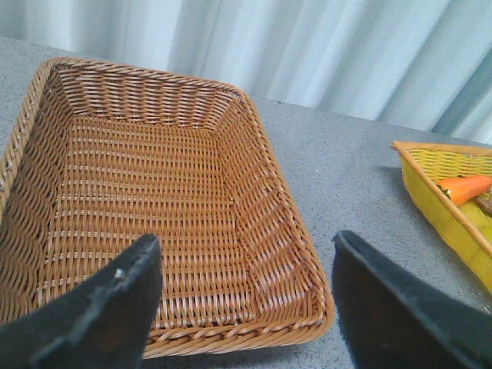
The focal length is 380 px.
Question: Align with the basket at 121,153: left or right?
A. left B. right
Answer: A. left

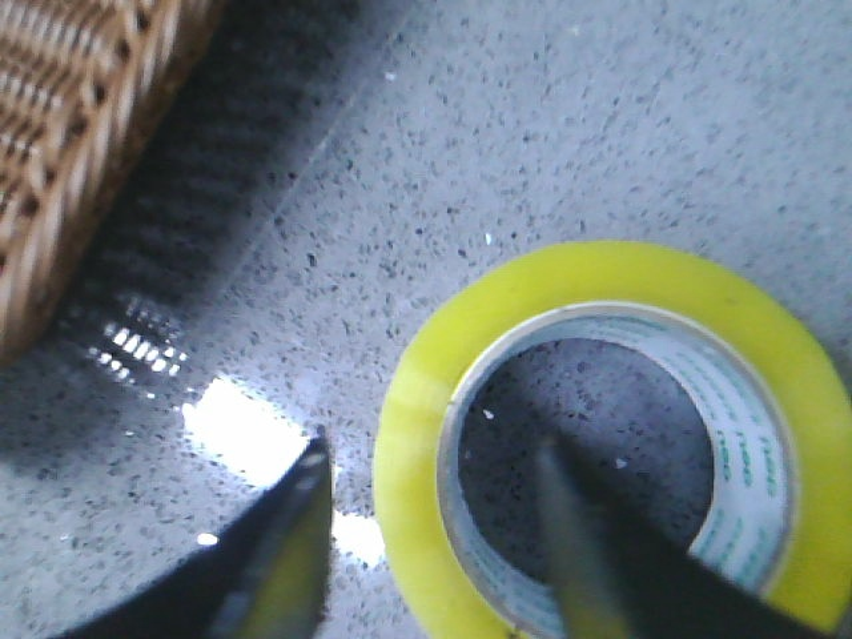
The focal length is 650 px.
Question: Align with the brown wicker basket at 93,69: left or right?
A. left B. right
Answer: A. left

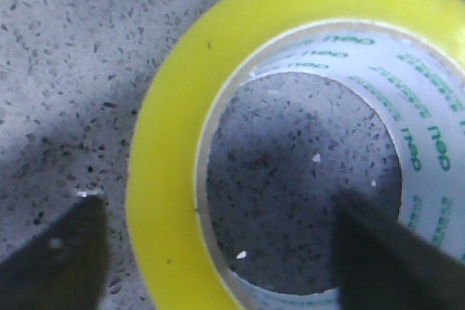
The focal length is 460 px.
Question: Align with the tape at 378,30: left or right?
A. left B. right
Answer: B. right

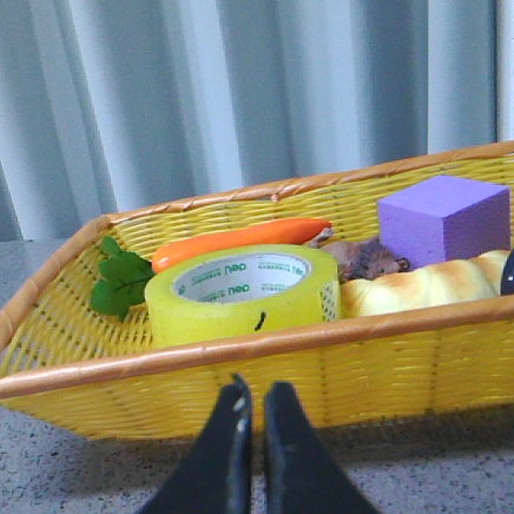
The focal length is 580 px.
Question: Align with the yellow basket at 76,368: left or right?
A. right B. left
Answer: B. left

